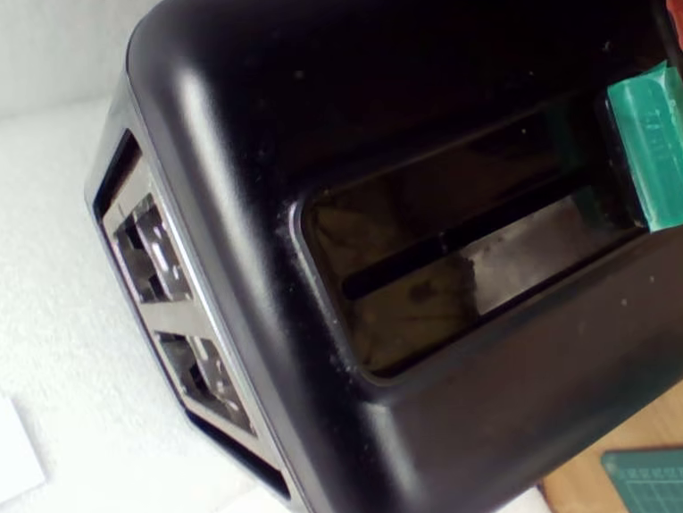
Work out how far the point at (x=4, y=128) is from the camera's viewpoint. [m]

0.625 metres

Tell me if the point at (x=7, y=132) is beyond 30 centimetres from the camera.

yes

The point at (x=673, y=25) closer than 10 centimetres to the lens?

no

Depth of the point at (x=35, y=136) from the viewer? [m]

0.630 metres

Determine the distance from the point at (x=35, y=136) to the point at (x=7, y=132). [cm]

2.2 centimetres

